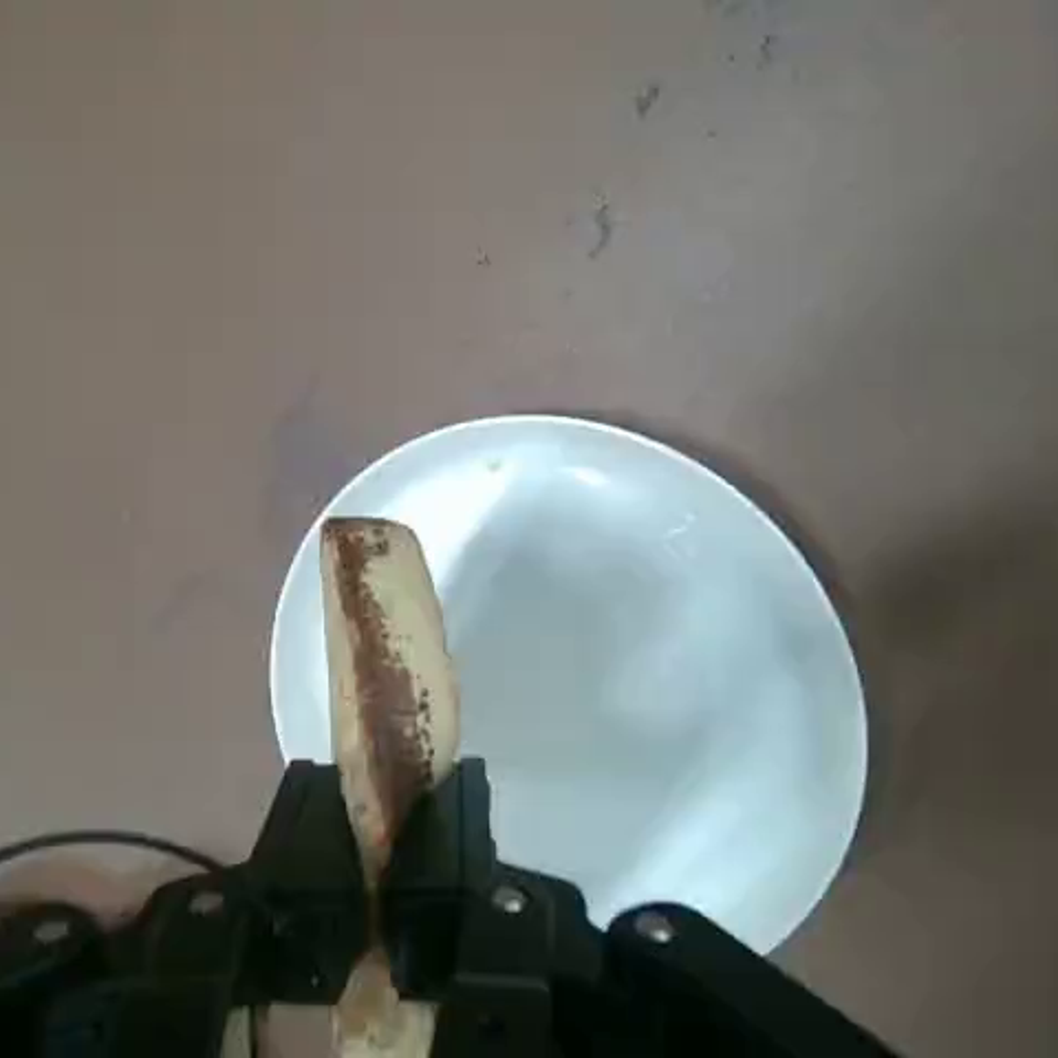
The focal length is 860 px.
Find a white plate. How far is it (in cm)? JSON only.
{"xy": [662, 682], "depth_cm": 25.3}
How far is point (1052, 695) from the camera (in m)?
0.219
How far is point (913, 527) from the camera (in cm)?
22.5
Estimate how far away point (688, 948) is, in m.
0.094
